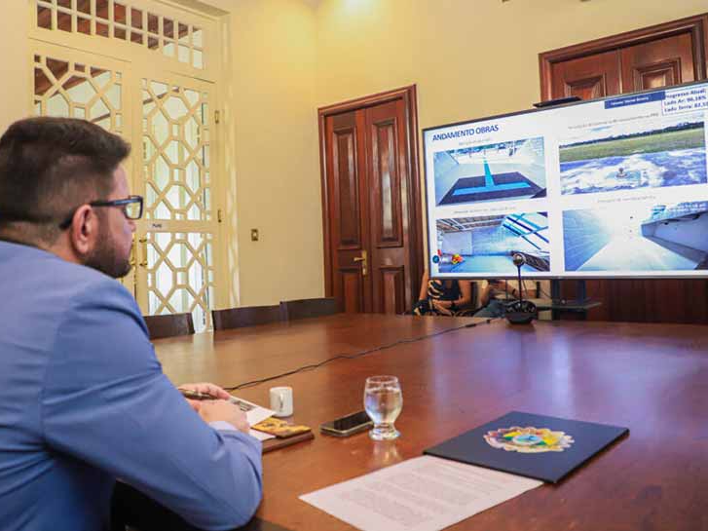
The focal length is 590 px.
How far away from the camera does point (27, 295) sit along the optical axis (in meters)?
0.72

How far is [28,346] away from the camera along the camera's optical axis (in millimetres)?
675

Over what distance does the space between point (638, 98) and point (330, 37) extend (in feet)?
11.2

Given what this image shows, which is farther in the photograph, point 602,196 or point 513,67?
point 513,67

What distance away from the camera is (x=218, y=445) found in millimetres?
741

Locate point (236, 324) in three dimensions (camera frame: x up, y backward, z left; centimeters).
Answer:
(-26, -258, 52)

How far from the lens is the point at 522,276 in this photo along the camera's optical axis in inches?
117

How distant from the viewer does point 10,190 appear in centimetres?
82

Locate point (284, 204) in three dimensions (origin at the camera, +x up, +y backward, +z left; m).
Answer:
(0.55, -5.23, 0.62)

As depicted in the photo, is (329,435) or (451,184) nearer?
(329,435)

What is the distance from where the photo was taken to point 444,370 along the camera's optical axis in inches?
58.1

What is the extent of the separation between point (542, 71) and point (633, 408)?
3.61m

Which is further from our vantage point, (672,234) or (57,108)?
(57,108)

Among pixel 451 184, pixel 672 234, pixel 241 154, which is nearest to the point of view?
pixel 672 234

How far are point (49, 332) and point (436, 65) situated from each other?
4526 mm

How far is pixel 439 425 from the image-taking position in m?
1.02

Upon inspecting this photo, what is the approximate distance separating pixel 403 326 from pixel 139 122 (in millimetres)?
2842

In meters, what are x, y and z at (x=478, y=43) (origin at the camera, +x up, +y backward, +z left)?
(1.70, -4.52, -0.95)

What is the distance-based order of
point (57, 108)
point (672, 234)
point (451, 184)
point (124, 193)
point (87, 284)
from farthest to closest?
point (57, 108) > point (451, 184) > point (672, 234) > point (124, 193) > point (87, 284)

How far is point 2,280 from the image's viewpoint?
75 cm

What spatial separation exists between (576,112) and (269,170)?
2.87m

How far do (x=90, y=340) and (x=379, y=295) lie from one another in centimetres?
448

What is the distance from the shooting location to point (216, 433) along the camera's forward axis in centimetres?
78
